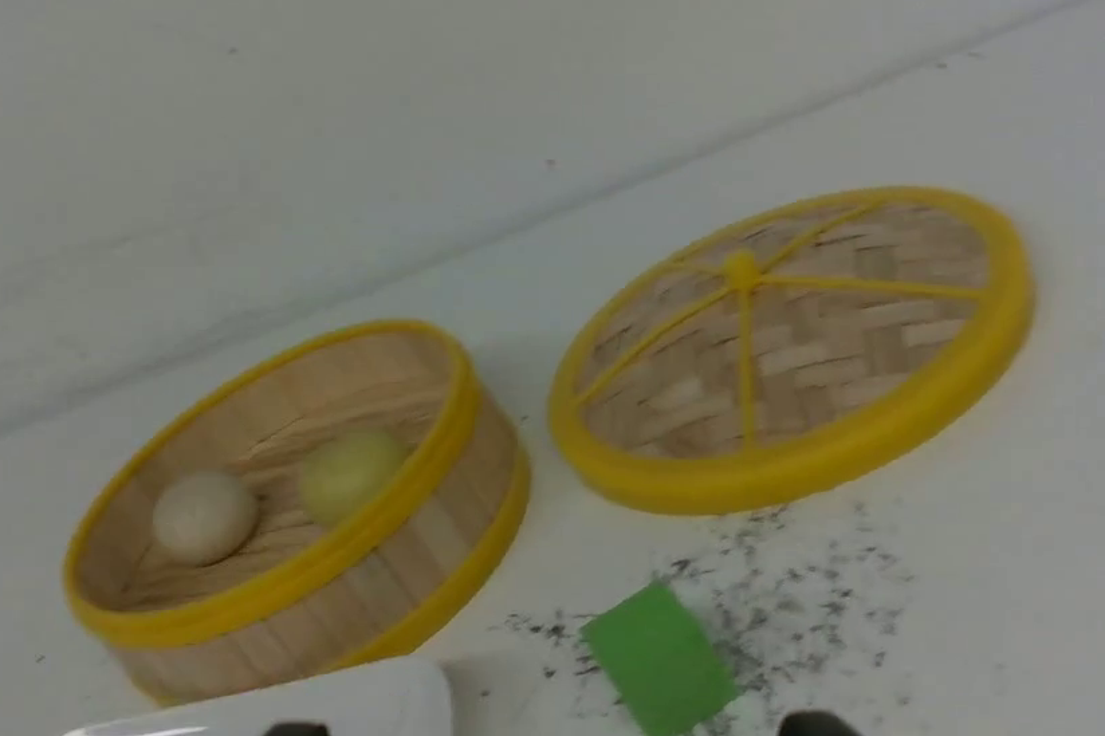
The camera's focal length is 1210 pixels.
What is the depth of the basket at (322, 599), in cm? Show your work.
Real span ≈ 20.0 cm
Edge pixels: (112, 650), (494, 405)
Span in pixels = √((494 − 112)² + (650 − 405)²) = 454 px
Depth = focal length × real span / span in pixels = 1210 × 20.0 / 454 = 53.3 cm
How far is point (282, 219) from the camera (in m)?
0.860
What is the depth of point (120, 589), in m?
0.606
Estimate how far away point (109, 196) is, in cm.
87.1
